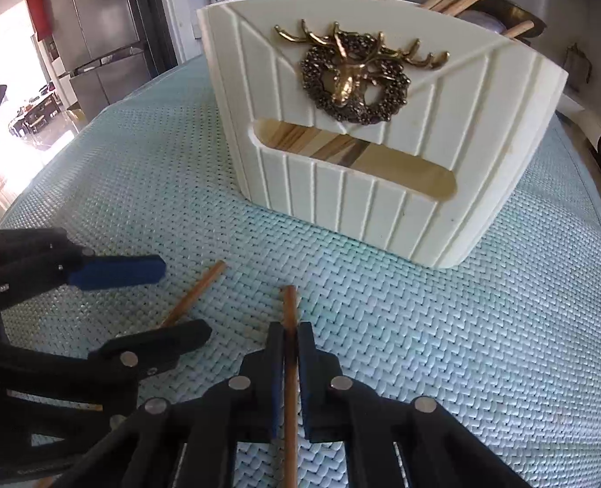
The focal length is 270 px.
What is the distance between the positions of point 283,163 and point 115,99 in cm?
121.4

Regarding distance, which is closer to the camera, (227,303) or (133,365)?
(133,365)

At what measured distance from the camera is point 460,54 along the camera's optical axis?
0.052 metres

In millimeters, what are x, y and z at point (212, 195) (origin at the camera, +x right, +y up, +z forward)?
(-64, 36, 189)

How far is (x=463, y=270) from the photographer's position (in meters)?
0.144

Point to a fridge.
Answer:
[103,27]

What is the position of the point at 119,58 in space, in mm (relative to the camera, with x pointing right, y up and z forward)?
(-641, 693, 645)

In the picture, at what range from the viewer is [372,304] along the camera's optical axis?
13.5 cm

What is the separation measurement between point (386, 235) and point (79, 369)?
5.57 inches

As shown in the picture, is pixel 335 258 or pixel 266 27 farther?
pixel 335 258

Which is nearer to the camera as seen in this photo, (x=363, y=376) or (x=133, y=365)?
(x=133, y=365)

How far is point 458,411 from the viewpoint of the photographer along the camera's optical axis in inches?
3.90

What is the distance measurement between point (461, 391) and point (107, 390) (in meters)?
0.158

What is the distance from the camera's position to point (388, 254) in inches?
5.98

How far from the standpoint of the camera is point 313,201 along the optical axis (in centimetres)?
13.1

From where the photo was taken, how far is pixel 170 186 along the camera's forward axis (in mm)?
198

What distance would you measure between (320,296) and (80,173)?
30.4cm

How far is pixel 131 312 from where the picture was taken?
137 mm
